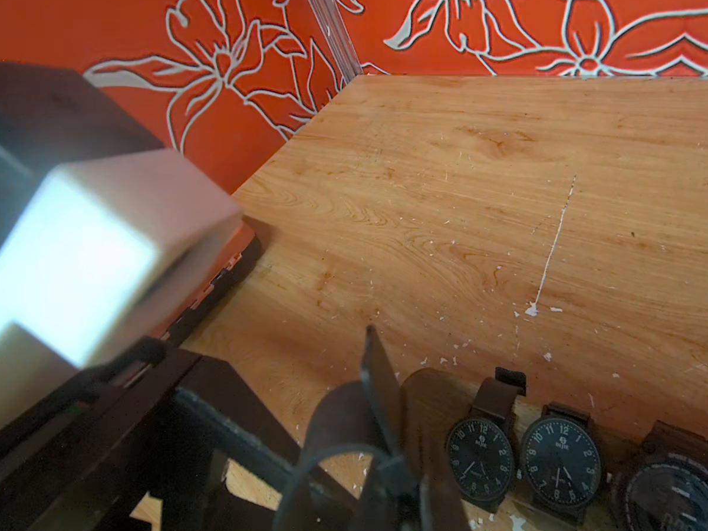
Query: If this photo were cut into a left photo and a right photo, which one, right or left, would the black watch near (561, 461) mostly fit into?
Result: right
Query: Is it false that the black watch sits right of the photo's centre?
Result: no
